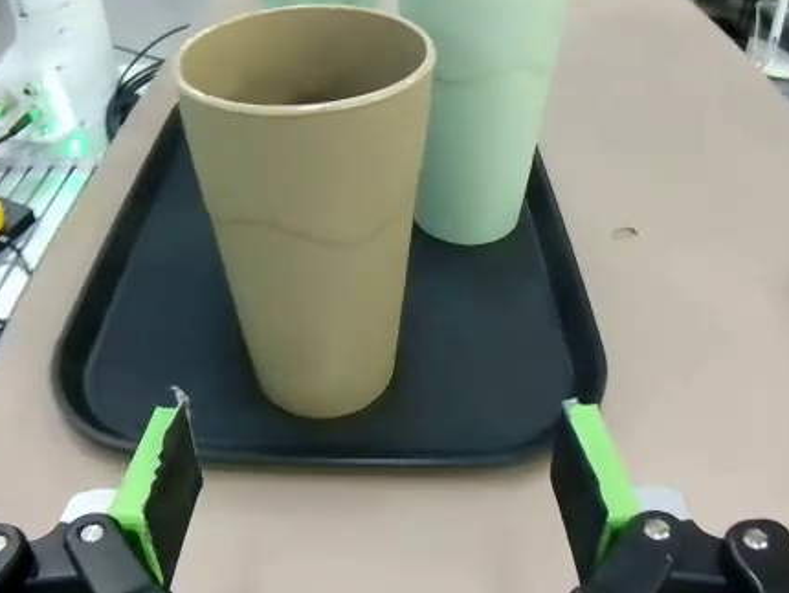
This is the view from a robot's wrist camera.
How about the taupe cup located at 255,74, does it exceed 16 cm across? Return JSON.
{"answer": false}
So how far is the black tray located at 500,342 from the taupe cup located at 255,74? (in cm) Return JSON.
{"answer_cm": 17.2}
